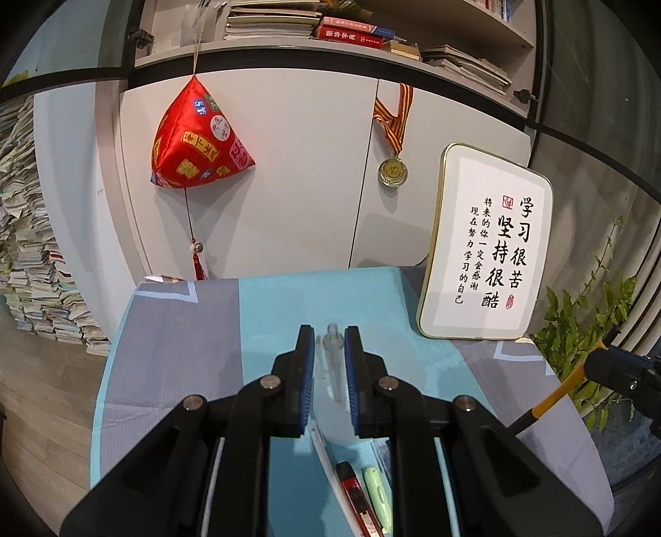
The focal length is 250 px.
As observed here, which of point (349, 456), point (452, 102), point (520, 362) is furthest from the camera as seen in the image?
point (452, 102)

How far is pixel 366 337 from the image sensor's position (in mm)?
291

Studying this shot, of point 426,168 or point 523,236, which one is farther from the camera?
point 426,168

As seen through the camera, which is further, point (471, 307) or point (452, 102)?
point (452, 102)

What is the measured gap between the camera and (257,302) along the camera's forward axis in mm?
318

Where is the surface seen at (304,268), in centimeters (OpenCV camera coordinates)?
(-6.8, -0.3, 62.8)

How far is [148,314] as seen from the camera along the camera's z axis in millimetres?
268

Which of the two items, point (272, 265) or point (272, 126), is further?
point (272, 265)

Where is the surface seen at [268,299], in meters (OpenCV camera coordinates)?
(-0.084, 0.039, 0.325)

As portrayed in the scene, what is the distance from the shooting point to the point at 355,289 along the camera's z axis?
36.1 centimetres

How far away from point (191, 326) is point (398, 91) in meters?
0.545

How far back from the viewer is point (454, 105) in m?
0.438

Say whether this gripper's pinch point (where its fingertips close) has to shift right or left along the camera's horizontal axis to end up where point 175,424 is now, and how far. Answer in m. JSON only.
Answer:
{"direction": "left", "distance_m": 0.044}

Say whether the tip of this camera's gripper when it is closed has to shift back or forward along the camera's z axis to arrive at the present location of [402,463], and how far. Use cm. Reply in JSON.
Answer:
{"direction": "back", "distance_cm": 8.5}

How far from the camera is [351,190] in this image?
52.7 centimetres

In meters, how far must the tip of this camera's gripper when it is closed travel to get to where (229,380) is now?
0.159

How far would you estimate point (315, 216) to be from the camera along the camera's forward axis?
1.801 feet

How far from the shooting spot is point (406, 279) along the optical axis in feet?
1.279

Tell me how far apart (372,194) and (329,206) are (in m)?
0.102

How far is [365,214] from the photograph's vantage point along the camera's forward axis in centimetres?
57.1

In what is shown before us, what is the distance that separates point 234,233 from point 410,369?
44.9 centimetres

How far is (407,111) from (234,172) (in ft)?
1.191

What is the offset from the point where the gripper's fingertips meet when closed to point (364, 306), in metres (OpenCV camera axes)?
(0.044, 0.014, 0.204)

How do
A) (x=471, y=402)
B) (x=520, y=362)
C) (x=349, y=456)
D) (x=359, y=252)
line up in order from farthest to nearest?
(x=359, y=252) → (x=520, y=362) → (x=349, y=456) → (x=471, y=402)

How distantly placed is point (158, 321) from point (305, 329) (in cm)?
25.9

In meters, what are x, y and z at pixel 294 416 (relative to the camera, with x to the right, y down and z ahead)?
(-0.011, 0.044, 0.066)

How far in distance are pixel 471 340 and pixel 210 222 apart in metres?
0.533
